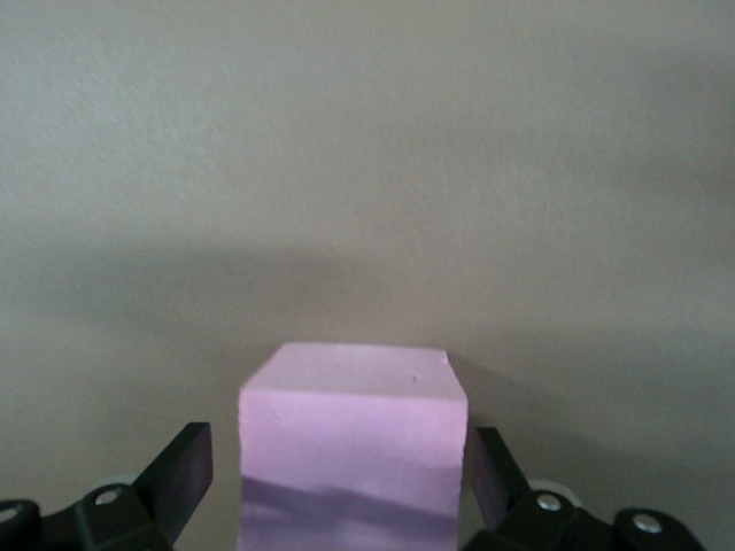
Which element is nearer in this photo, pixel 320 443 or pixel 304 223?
pixel 320 443

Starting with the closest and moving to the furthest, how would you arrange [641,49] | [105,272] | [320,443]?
[320,443]
[641,49]
[105,272]

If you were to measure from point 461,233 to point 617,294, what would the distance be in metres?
0.063

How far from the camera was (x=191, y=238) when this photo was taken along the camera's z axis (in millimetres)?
176

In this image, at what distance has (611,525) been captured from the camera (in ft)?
0.338

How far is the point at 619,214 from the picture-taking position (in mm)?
164

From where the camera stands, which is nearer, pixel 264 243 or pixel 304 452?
pixel 304 452

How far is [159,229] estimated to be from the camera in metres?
0.176

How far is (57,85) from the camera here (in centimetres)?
17.4

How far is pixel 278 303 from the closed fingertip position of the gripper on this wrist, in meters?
0.060

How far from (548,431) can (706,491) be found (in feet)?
0.212

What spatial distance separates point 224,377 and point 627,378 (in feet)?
0.517

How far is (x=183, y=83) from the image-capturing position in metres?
0.170

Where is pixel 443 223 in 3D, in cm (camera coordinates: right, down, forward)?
(2.7, -2.2, 16.8)

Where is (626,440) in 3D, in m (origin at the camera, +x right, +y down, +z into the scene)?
(0.099, 0.062, 0.171)

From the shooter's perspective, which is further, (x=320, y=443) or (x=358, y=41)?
(x=358, y=41)

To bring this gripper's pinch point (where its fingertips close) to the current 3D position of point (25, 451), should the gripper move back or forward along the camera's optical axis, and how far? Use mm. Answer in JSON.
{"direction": "forward", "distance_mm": 25}

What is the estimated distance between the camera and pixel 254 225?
0.173 meters

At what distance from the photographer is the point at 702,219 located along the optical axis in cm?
16.2

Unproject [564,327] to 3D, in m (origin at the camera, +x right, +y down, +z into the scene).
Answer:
(0.074, 0.018, 0.169)

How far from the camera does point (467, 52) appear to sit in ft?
0.533

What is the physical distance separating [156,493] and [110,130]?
0.137 meters

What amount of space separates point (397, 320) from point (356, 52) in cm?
10.2

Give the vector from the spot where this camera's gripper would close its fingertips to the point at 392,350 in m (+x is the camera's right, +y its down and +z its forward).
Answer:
(0.018, -0.036, 0.005)

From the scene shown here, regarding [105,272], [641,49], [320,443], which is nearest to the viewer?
[320,443]

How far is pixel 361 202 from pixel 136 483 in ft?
0.377

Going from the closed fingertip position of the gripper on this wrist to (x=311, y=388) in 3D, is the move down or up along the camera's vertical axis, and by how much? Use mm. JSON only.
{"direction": "up", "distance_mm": 31}
